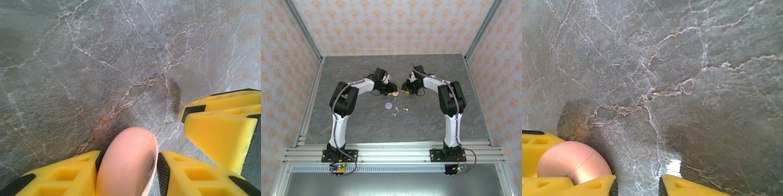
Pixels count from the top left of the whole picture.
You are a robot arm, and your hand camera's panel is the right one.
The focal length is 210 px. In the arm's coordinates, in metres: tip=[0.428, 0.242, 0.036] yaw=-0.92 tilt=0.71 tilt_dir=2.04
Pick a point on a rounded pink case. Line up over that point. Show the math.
Rounded pink case: at (572, 160)
Spot straight below the gripper: (657, 168)
Gap right in the picture ≈ -0.044 m
Gap up in the picture ≈ -0.004 m
Picture right, in the arm's axes = (cos(yaw), sin(yaw)) = (cos(-0.92), sin(-0.92)) = (0.606, -0.796)
Picture up, in the arm's axes = (-sin(yaw), cos(yaw)) = (0.796, 0.606)
Move = gap right * picture right + gap up * picture up = -0.044 * (0.606, -0.796) + (-0.004) * (0.796, 0.606) = (-0.030, 0.033) m
Target = tip + move = (0.428, 0.242) + (-0.030, 0.033) = (0.398, 0.275) m
Length of the move = sqrt((-0.030)^2 + 0.033^2) = 0.045 m
Lined up to begin with (within 0.02 m)? 0.045 >= 0.02, so no
